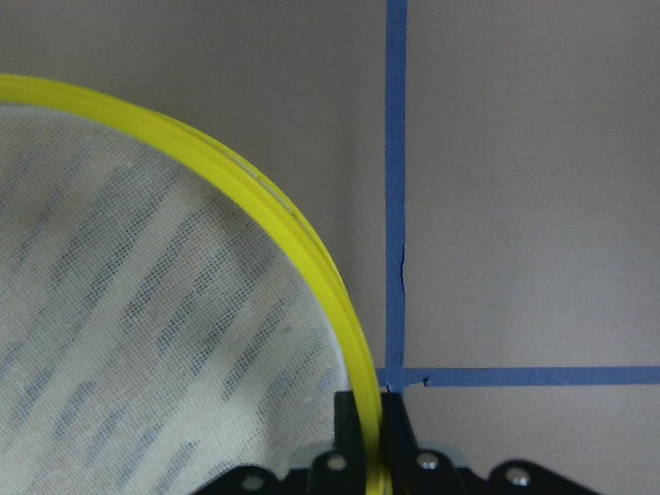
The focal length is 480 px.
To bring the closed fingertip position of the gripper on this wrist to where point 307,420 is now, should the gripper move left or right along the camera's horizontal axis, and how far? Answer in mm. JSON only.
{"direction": "left", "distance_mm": 21}

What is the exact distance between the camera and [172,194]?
0.505 feet

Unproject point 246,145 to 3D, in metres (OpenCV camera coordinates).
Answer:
(-0.043, -0.047, 0.230)

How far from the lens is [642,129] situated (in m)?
0.240

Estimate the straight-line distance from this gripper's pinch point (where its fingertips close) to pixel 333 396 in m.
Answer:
0.015

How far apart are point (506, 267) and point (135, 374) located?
178mm

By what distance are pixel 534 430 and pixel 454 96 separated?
17.8 centimetres

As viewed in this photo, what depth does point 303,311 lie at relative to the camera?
0.529 ft

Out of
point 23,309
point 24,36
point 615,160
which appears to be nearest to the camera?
point 23,309

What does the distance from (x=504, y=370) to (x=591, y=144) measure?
0.123 metres

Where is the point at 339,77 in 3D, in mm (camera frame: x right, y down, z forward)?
(2, -80, 230)

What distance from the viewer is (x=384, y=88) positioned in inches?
9.10

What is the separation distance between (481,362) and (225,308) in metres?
0.145

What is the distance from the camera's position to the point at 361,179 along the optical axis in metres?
0.234

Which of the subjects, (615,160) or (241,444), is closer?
(241,444)

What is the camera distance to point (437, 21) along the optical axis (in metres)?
0.230

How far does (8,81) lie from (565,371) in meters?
0.265

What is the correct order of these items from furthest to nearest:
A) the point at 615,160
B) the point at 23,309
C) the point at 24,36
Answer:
the point at 615,160
the point at 24,36
the point at 23,309

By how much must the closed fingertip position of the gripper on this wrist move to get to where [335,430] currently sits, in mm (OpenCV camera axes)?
(-11, -8, -27)

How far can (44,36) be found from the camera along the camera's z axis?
0.722 feet

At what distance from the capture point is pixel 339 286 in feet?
0.451

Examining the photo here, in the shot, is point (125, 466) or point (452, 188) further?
point (452, 188)

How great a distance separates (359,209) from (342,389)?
0.100 meters

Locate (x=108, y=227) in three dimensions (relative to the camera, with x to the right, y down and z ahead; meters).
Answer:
(-0.075, -0.006, 0.157)

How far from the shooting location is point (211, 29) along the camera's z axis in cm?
22.4

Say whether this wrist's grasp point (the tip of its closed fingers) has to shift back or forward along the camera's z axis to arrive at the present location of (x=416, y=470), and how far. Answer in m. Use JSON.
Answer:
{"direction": "back", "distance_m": 0.050}

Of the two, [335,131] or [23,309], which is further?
[335,131]
